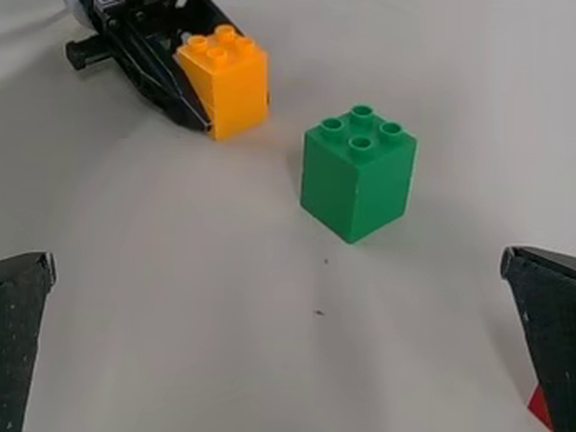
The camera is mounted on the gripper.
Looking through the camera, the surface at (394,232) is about 27 centimeters away.
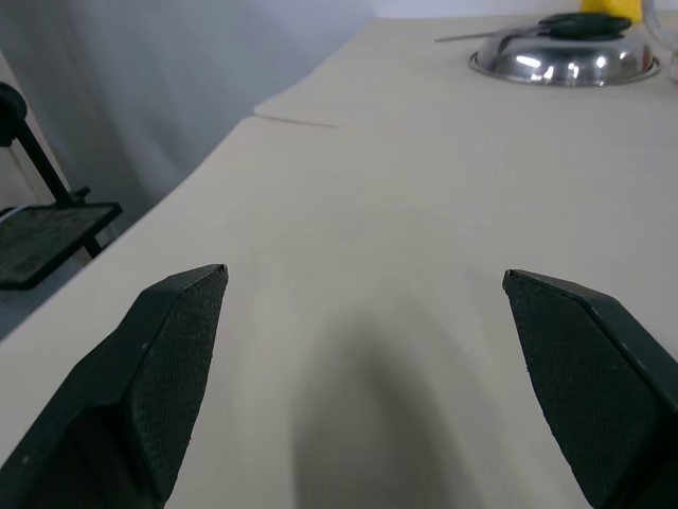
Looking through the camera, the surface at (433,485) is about 10 centimeters away.
